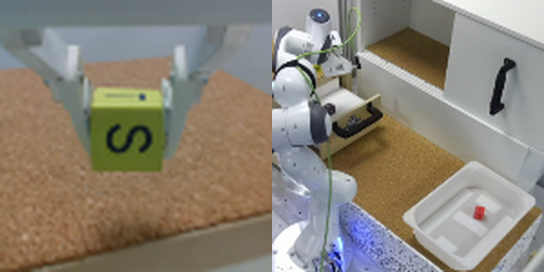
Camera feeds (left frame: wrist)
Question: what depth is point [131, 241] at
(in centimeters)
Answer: 20.2 centimeters, roughly.

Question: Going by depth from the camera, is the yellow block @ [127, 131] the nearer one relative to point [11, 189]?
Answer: yes

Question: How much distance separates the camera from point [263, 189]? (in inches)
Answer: About 9.7 inches from the camera.

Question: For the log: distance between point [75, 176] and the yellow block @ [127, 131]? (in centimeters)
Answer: Looks like 10.6 centimeters.

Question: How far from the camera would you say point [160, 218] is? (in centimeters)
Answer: Its depth is about 21.8 centimeters.

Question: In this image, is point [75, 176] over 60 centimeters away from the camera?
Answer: no

